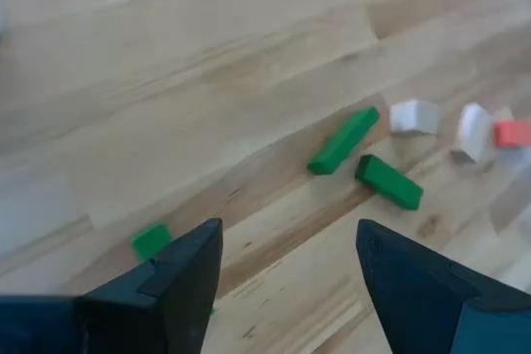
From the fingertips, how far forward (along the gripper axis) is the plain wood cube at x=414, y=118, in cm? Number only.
20.0
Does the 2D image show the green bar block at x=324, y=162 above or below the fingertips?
Above.
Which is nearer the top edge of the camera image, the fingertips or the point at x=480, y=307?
The fingertips.
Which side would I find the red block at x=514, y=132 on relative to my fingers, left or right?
right
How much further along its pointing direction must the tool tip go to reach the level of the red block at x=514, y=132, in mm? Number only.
288
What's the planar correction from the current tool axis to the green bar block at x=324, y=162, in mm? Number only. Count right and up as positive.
[37, -20]
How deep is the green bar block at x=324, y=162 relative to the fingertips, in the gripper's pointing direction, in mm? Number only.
153
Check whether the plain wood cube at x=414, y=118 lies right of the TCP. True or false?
True.
